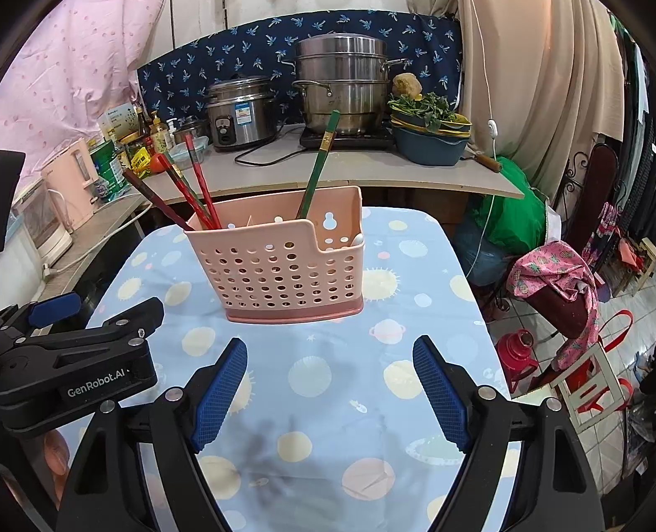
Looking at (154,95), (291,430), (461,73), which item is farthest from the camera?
(154,95)

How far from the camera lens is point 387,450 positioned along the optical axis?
19.8 cm

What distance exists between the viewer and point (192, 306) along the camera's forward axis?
0.353 m

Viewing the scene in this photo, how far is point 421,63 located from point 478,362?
105.1 centimetres

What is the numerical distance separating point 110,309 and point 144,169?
0.662 metres

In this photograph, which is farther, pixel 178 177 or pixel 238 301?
pixel 238 301

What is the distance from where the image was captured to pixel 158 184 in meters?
0.678

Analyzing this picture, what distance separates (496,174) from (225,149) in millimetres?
901

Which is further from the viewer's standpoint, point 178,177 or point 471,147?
point 471,147

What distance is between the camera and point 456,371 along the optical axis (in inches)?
3.28

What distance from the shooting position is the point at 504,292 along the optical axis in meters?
1.019

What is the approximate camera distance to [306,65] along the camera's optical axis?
569mm

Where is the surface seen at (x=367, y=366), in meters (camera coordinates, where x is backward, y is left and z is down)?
(-0.269, -0.044, 0.112)

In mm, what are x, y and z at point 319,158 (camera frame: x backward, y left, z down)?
(-221, 8, -98)

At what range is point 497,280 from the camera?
0.939m

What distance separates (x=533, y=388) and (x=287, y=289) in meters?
1.214

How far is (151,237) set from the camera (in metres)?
0.521

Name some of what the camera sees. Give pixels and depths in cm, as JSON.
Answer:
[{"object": "green chopstick", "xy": [320, 162], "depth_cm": 22.4}, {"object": "blue planet-print cloth", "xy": [337, 370], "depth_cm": 26.8}, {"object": "pink perforated utensil holder", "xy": [283, 270], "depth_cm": 26.6}]
